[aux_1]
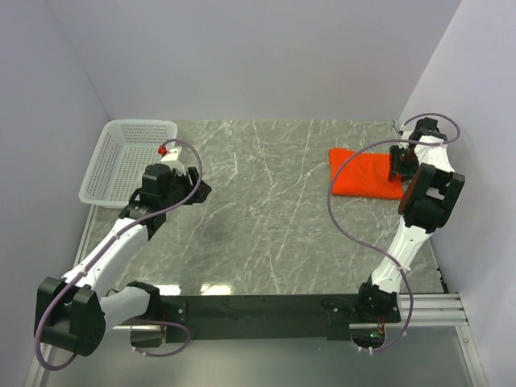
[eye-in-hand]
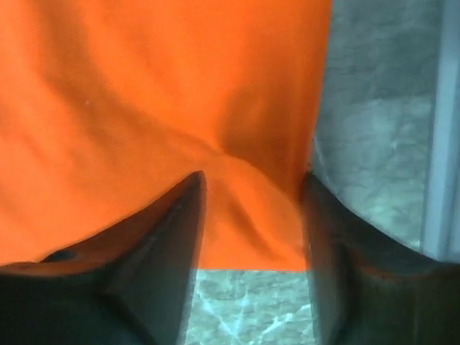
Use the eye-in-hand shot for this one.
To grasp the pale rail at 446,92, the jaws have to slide right.
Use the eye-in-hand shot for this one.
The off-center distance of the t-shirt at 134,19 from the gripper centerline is 38 millimeters to the left.
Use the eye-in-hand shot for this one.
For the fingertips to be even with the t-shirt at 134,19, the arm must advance 32 millimeters.
